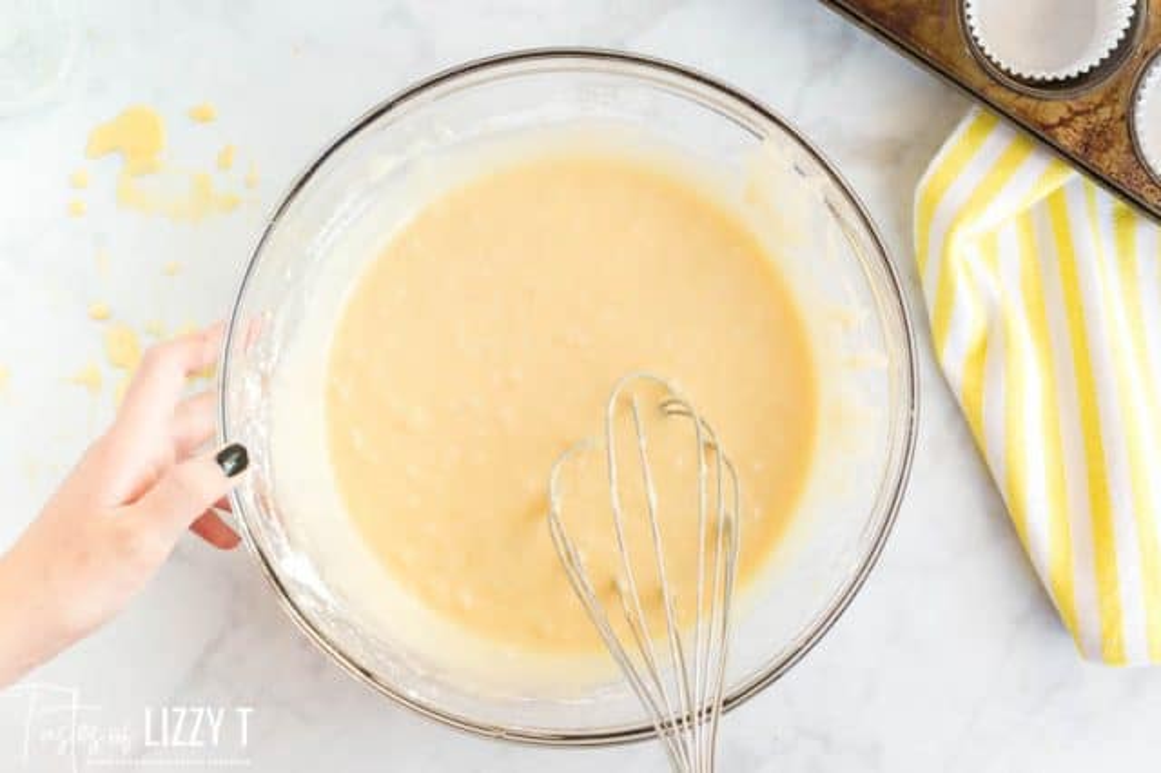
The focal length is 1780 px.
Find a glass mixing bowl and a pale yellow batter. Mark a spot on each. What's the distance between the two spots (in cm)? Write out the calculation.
Glass mixing bowl: pixel (802, 256), depth: about 69.8 cm
Pale yellow batter: pixel (545, 374), depth: about 68.8 cm
Difference across the image: about 11.1 cm
Depth difference = 69.8 - 68.8 = 1.0 cm
Total distance = sqrt(difference across the image^2 + depth difference^2) = sqrt(11.1^2 + 1.0^2) = 11.1 cm
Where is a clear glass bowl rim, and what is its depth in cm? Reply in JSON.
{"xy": [893, 298], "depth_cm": 66.7}
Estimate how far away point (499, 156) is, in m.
0.711
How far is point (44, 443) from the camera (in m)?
0.712
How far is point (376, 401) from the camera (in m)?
0.701
